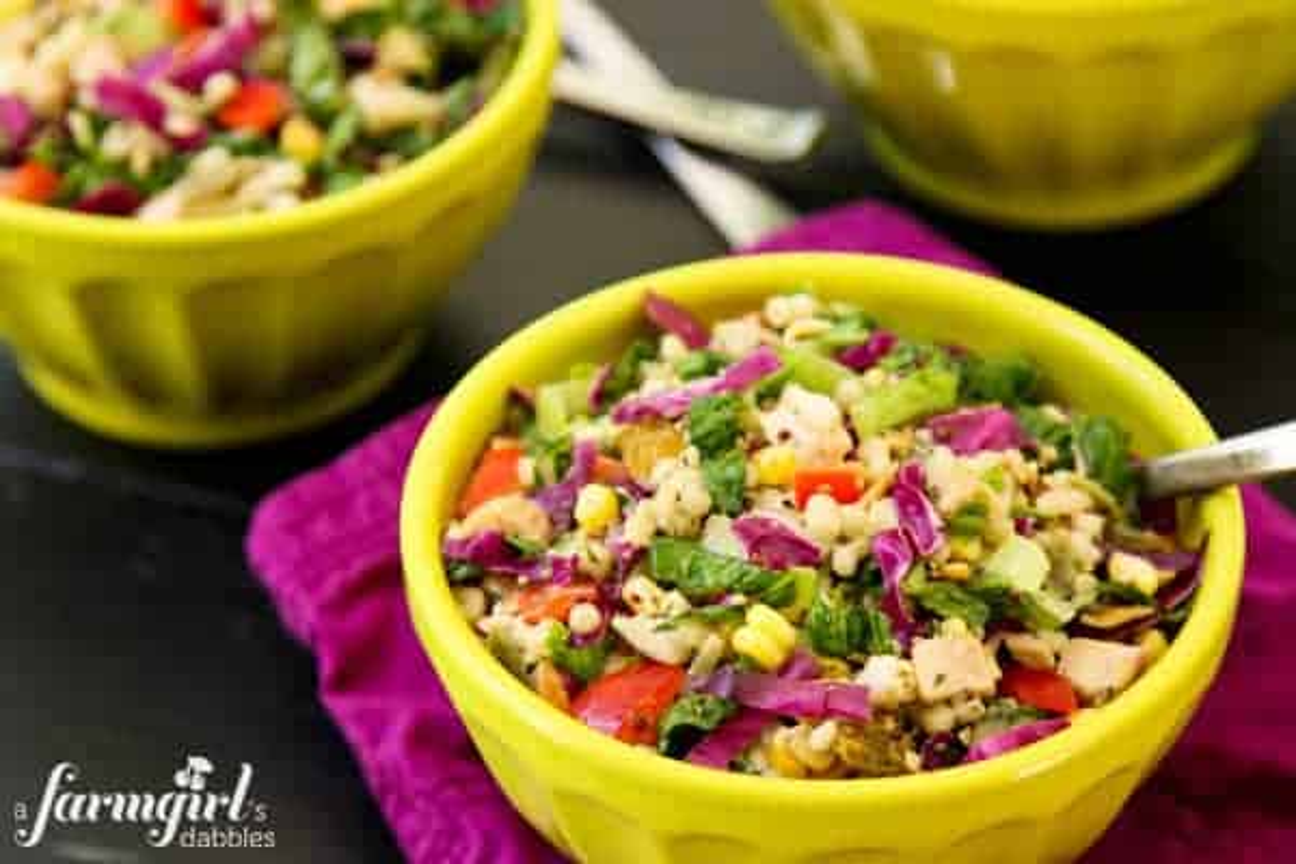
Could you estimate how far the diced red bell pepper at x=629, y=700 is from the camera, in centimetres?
47.3
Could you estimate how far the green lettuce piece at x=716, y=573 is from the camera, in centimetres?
48.2
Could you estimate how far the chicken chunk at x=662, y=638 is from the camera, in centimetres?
47.6
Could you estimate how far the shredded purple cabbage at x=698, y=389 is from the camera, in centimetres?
51.7
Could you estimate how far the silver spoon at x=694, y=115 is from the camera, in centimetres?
67.6
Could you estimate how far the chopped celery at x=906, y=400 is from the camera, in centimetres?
51.0
